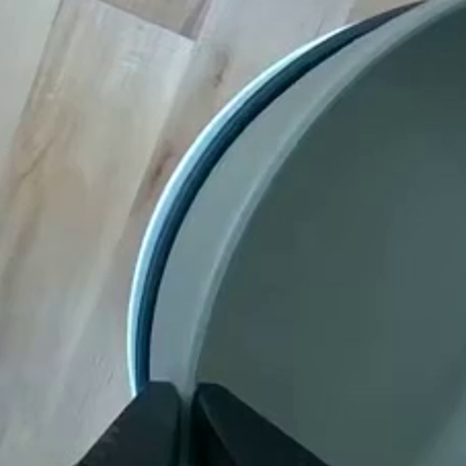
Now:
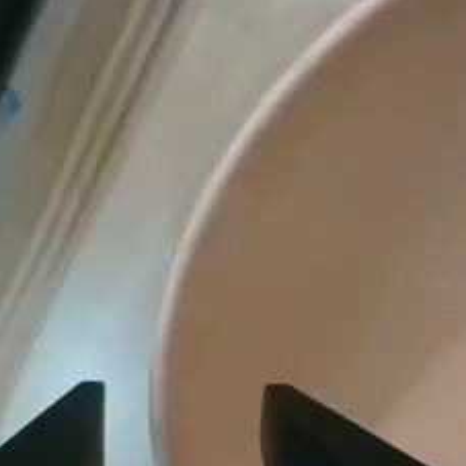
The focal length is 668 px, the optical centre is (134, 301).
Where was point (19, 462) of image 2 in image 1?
on the gripper
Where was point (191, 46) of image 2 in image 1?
out of view
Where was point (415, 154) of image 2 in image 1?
out of view
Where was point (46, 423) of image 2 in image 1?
on the gripper
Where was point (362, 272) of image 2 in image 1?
out of view
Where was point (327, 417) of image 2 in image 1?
on the gripper
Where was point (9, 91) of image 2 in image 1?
out of view
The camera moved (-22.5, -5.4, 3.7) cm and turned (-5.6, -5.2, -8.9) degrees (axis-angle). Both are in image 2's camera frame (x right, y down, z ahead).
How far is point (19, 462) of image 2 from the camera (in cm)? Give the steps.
Same point in image 1: it moves with the camera, so can't triangulate
Estimated depth ≈ 7.6 cm
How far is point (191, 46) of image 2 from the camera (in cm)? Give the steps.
Same point in image 1: out of view, so can't triangulate
Estimated depth ≈ 15.7 cm
